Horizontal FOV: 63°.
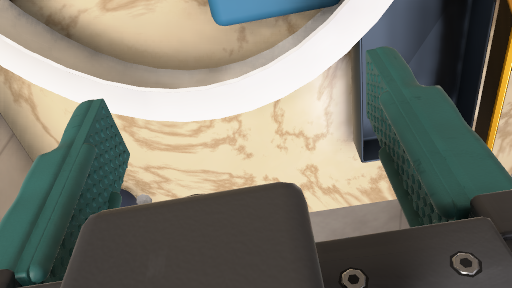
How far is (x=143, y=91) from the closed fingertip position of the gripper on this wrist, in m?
0.267

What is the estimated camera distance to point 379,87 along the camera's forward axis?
0.135 m

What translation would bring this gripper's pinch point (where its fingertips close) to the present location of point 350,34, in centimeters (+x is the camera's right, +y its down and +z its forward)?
(9.5, -8.8, 23.2)

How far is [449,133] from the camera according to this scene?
104mm

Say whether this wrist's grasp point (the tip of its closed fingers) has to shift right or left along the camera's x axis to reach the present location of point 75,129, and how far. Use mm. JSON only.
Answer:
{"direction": "left", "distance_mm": 53}

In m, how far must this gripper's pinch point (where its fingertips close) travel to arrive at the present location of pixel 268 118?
0.394

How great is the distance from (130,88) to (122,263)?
14.47 inches

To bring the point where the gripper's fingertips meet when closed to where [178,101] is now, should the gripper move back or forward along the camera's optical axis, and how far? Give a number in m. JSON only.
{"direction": "forward", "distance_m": 0.260}

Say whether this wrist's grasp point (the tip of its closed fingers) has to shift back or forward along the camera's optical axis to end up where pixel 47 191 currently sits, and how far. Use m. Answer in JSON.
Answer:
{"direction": "back", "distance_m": 0.043}

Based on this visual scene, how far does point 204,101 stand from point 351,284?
0.366 meters

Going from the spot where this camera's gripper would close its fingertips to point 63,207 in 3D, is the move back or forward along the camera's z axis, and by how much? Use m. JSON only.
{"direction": "back", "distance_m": 0.048}

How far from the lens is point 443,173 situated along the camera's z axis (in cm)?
9.5

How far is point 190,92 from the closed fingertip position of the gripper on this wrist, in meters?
0.257

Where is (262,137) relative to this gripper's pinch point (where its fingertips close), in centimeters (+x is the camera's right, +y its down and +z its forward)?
(1.5, 0.6, 41.2)

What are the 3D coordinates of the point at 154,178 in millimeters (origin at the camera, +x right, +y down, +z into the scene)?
(-148, 50, 606)

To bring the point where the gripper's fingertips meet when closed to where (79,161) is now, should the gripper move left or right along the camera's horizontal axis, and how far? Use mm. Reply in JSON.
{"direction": "left", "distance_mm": 46}

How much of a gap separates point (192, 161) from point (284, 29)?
229 mm

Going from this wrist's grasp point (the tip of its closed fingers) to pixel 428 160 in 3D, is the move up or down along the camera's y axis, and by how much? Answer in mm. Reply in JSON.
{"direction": "down", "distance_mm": 18}

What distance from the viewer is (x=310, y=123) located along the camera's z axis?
0.559 metres

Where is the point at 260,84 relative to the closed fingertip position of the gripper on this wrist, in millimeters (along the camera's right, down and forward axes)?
(11, -44, 253)
